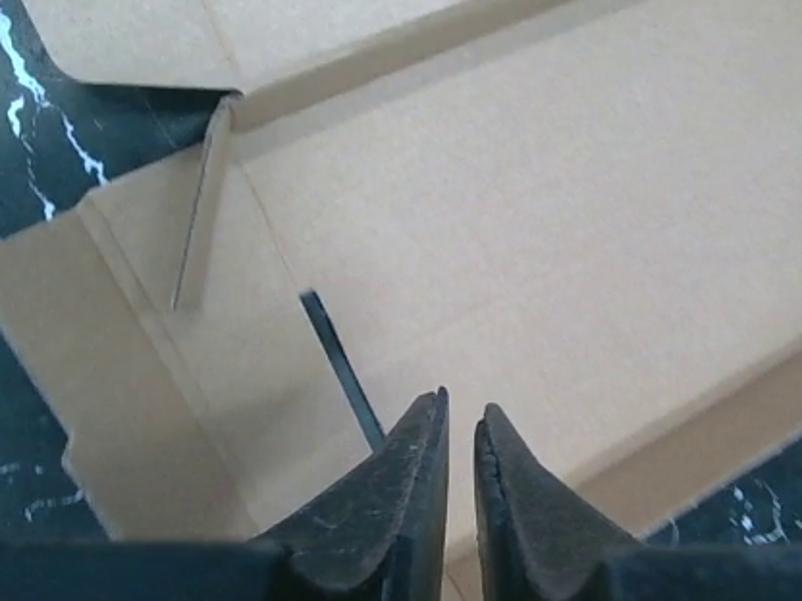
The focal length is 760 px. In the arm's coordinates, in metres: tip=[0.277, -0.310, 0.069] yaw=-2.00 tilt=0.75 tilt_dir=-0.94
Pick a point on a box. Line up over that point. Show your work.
Box: pixel (625, 153)
Going straight down, the gripper lands at: (383, 355)
Gap right in the picture: about 0.068 m
Gap up in the picture: about 0.050 m
Picture right, in the arm's axes = (cos(yaw), sin(yaw)) = (cos(-2.00), sin(-2.00)) = (-0.416, -0.909)
Picture up, in the arm's axes = (-sin(yaw), cos(yaw)) = (0.909, -0.416)
Move = gap right * picture right + gap up * picture up = 0.068 * (-0.416, -0.909) + 0.050 * (0.909, -0.416) = (0.017, -0.083) m
Goal = tip + move = (0.277, -0.310) + (0.017, -0.083) = (0.294, -0.393) m
Length of the move = sqrt(0.017^2 + (-0.083)^2) = 0.085 m
Lined up before moving (within 0.02 m)? 0.085 >= 0.02, so no
